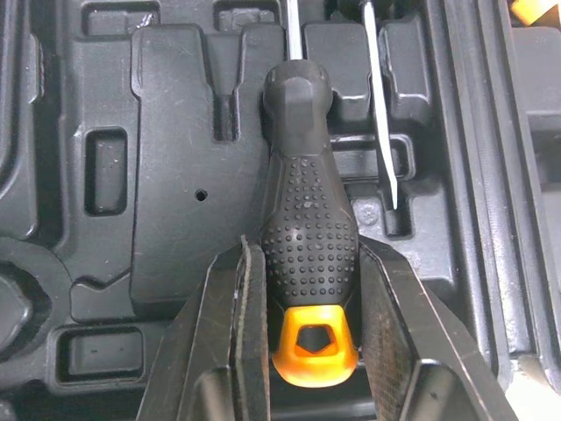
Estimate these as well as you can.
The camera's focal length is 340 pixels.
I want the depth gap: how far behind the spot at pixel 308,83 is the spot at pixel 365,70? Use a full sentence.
Taking the spot at pixel 308,83 as the reference, the spot at pixel 365,70 is farther away by 3 centimeters.

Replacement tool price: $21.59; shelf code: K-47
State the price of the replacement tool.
The replacement tool costs $21.59.

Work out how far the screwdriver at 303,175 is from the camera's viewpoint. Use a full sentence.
The camera sees the screwdriver at 303,175 at a depth of 8 centimeters.

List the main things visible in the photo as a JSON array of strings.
["black and orange tool handle", "pointed metal shaft", "black molded plastic tray", "gripper jaws", "orange object at the edge"]

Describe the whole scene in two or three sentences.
A black molded plastic tool tray with many recesses fills most of the view. A tool with a textured black handle and an orange end lies in the middle, between two dark gripper jaws. A thin pointed metal shaft lies to its right, and part of an orange object shows in the top right corner.

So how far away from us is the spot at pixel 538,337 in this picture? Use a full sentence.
The spot at pixel 538,337 appears at a camera distance of 10 centimeters.

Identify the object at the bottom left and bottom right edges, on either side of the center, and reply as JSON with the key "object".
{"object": "gripper jaws"}

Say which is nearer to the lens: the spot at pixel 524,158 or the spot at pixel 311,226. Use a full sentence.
Of the spot at pixel 524,158 and the spot at pixel 311,226, the shallower in depth is the spot at pixel 311,226.

